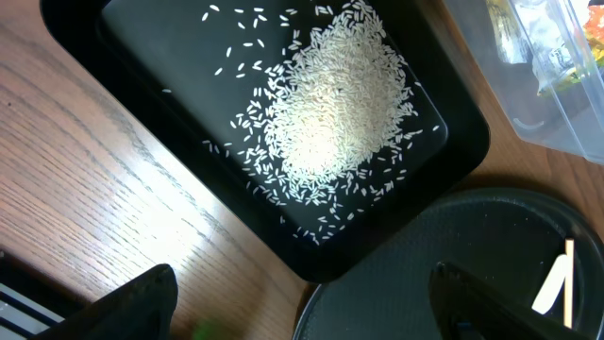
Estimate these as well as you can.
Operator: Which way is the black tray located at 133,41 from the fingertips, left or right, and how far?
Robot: 4.8 in left
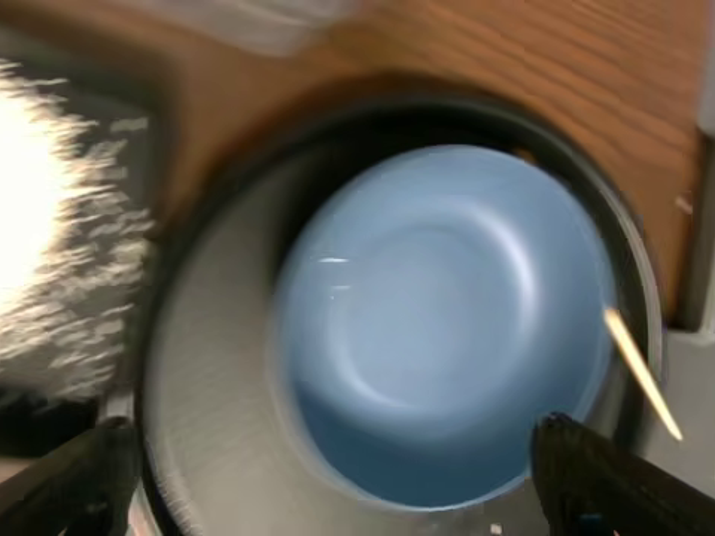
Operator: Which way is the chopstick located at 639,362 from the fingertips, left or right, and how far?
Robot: 8.5 in right
